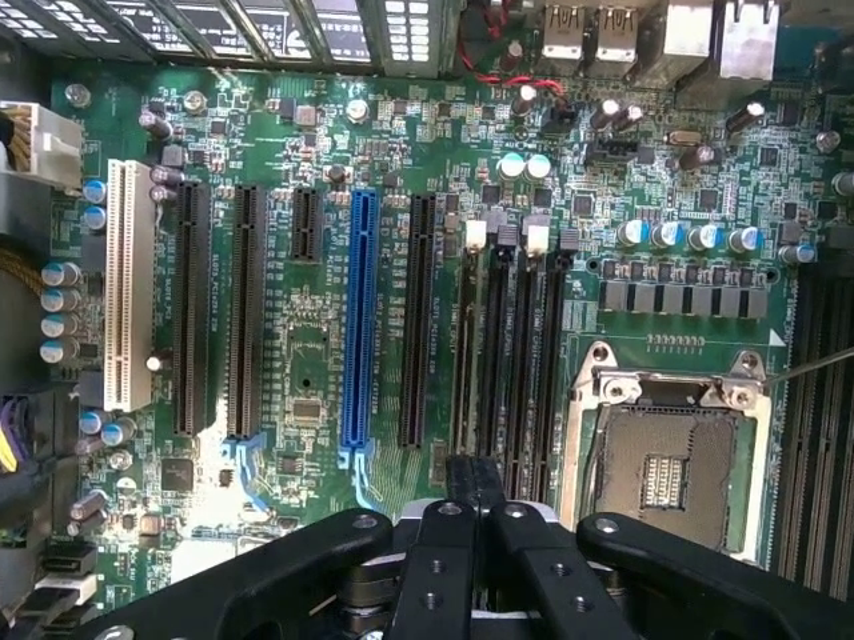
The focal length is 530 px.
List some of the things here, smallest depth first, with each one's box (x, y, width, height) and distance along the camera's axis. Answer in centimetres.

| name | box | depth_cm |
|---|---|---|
| silver cylindrical capacitor | [511, 85, 27, 31] | 17.5 |
| white PCI slot | [104, 160, 52, 252] | 17.6 |
| silver cylindrical capacitor | [725, 101, 41, 34] | 17.7 |
| silver cylindrical capacitor | [139, 111, 34, 29] | 17.8 |
| black PCIe slot | [172, 183, 39, 253] | 17.8 |
| silver cylindrical capacitor | [678, 145, 37, 26] | 17.9 |
| black PCIe slot | [227, 185, 40, 252] | 18.0 |
| silver cylindrical capacitor | [41, 261, 40, 26] | 18.1 |
| black RAM slot | [291, 187, 33, 76] | 18.1 |
| silver cylindrical capacitor | [40, 288, 41, 24] | 18.1 |
| black PCIe slot | [398, 193, 38, 254] | 18.1 |
| silver cylindrical capacitor | [40, 313, 40, 26] | 18.2 |
| silver cylindrical capacitor | [40, 336, 40, 28] | 18.2 |
| silver cylindrical capacitor | [687, 224, 31, 27] | 18.2 |
| blue PCIe slot | [340, 189, 38, 260] | 18.3 |
| silver cylindrical capacitor | [67, 512, 40, 25] | 18.3 |
| silver cylindrical capacitor | [727, 227, 35, 26] | 18.3 |
| silver cylindrical capacitor | [100, 416, 36, 31] | 18.6 |
| black PCIe slot | [504, 252, 35, 247] | 19.0 |
| silver cylindrical capacitor | [69, 489, 39, 32] | 19.1 |

